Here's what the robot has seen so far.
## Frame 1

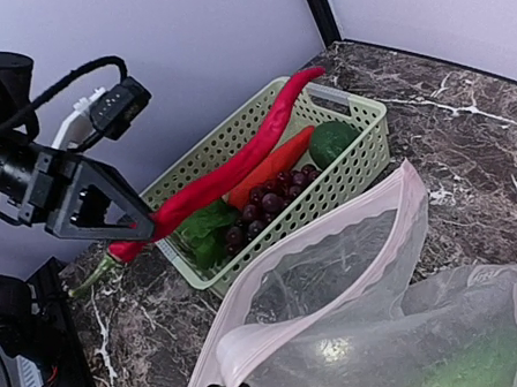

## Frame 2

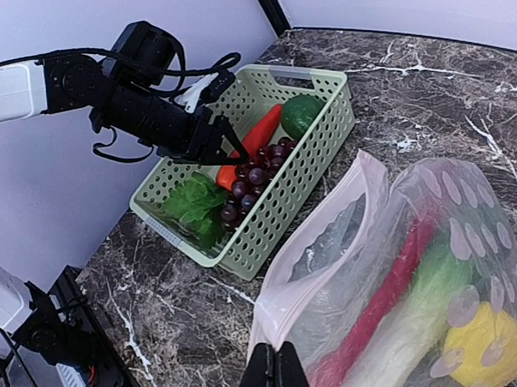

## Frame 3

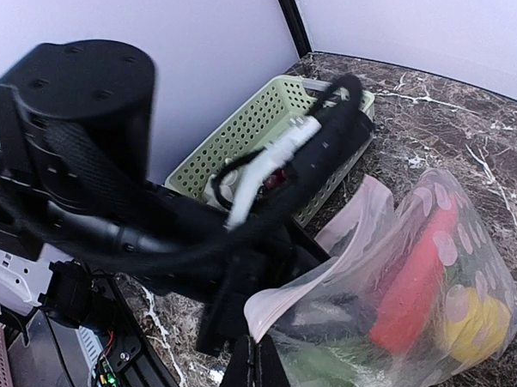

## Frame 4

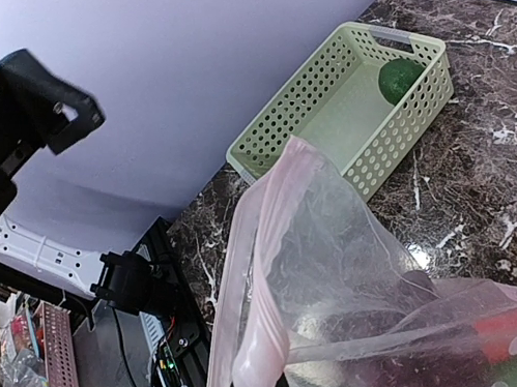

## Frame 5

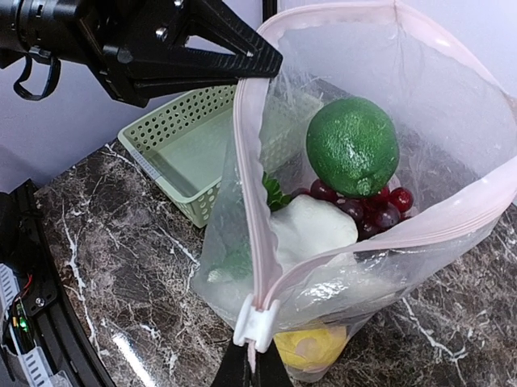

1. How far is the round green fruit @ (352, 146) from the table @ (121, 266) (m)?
About 0.34 m, straight-line.
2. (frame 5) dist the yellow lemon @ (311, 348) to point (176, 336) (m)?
0.17 m or so.
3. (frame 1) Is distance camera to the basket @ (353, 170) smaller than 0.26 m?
no
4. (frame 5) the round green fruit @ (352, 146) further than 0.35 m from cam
no
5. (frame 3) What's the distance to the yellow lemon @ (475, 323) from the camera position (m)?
It's 0.20 m away.
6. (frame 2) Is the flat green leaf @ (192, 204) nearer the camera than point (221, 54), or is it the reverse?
It's the flat green leaf @ (192, 204).
